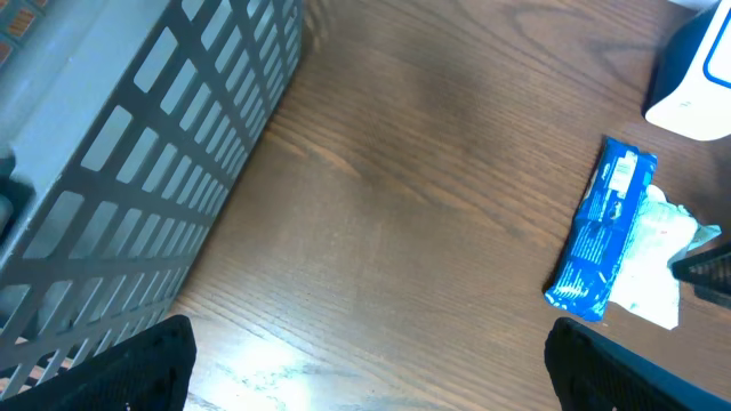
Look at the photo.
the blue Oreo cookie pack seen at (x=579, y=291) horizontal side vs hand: right
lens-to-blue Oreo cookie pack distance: 0.360 m
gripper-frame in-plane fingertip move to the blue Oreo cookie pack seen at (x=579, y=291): 0.207 m right and 0.161 m down
